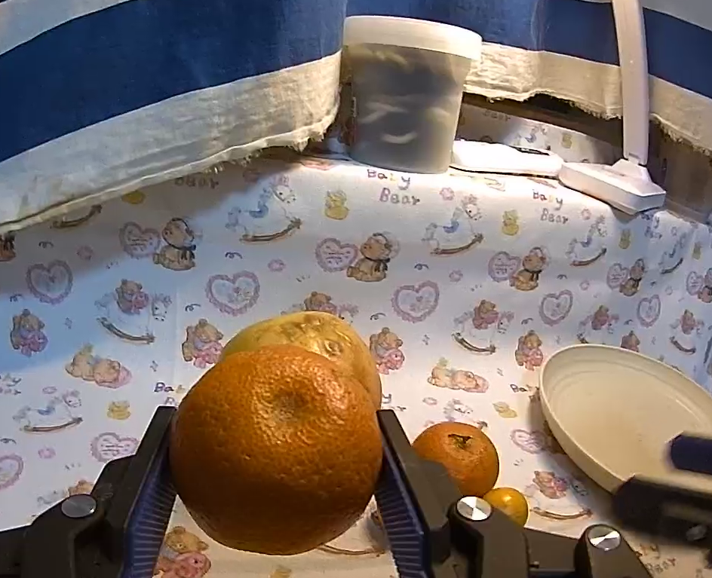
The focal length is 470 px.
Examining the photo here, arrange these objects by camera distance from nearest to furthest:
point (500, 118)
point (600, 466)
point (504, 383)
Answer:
1. point (600, 466)
2. point (504, 383)
3. point (500, 118)

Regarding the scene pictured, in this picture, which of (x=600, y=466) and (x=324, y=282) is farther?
(x=324, y=282)

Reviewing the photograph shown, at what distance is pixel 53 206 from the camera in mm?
208

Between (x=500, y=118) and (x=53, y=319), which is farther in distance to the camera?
(x=500, y=118)

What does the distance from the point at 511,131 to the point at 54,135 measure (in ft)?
1.294

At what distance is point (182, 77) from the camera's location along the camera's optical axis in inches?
8.50

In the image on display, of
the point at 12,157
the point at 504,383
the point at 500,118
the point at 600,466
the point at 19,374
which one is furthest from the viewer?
the point at 500,118

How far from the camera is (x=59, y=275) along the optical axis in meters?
0.267

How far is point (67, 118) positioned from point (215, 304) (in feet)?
0.517

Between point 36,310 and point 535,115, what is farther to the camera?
point 535,115

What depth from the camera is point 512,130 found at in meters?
0.424

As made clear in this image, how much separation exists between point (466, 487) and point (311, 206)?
0.621 feet

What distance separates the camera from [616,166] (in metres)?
0.415

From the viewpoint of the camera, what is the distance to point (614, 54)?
35.4 centimetres

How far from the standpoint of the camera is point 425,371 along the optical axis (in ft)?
1.124

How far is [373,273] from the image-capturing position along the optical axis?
322mm

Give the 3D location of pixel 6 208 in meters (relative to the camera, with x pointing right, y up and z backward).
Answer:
(-0.187, 0.046, -0.197)

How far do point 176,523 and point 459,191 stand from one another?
268 millimetres

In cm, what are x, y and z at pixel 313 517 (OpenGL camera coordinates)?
(-0.7, -4.5, -8.4)

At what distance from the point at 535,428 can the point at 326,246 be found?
0.193 meters

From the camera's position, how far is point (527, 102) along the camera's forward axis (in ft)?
1.402

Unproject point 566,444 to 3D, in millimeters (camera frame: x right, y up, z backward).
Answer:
(133, -92, -252)

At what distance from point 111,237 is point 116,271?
0.024m
